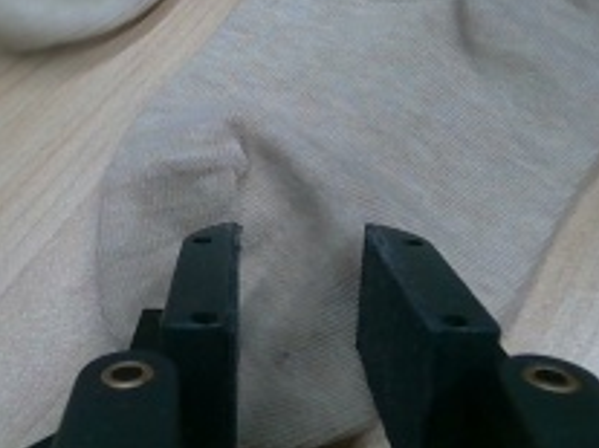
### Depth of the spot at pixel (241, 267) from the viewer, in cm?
10.1 centimeters

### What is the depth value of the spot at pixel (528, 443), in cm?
6.2 centimeters

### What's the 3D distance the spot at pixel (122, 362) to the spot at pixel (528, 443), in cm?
4.3 centimeters

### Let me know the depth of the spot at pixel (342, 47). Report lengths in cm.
13.9 centimeters

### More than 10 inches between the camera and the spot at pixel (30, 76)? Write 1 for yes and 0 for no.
0

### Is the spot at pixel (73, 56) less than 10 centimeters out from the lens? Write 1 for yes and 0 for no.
0

